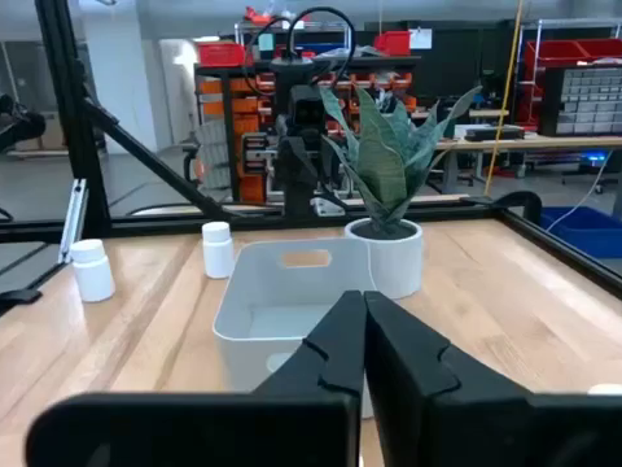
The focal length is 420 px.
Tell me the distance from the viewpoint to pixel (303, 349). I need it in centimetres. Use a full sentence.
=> In camera coordinates, pixel (303, 349) has a depth of 7.2 cm.
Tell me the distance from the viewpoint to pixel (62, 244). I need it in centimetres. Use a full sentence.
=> Pixel (62, 244) lies at roughly 64.3 cm from the camera.
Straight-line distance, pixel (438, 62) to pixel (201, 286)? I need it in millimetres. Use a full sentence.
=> The actual distance between pixel (438, 62) and pixel (201, 286) is close to 4425 mm.
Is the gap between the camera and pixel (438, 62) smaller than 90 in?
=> no
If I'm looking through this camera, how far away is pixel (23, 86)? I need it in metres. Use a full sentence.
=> Pixel (23, 86) lies at roughly 4.296 m from the camera.
